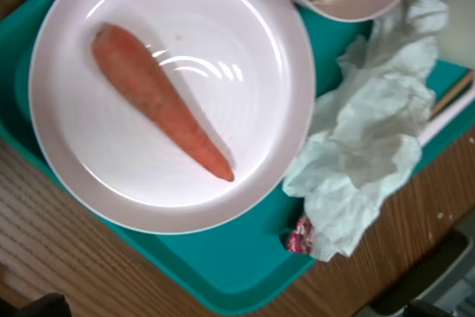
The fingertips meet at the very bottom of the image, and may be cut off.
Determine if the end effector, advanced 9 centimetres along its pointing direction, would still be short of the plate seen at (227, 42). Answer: yes
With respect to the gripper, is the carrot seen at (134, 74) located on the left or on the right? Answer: left
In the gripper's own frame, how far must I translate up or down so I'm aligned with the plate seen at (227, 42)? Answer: In the gripper's own frame, the vertical correction needed to align with the plate seen at (227, 42) is 5.8 centimetres up.
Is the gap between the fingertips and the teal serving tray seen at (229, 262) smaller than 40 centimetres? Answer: yes
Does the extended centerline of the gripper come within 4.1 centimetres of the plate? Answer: no
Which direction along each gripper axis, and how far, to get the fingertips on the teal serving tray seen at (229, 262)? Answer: Move 0.6 centimetres left, 13.0 centimetres down and 19.0 centimetres forward.
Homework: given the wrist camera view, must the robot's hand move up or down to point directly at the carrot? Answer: That's a move up.
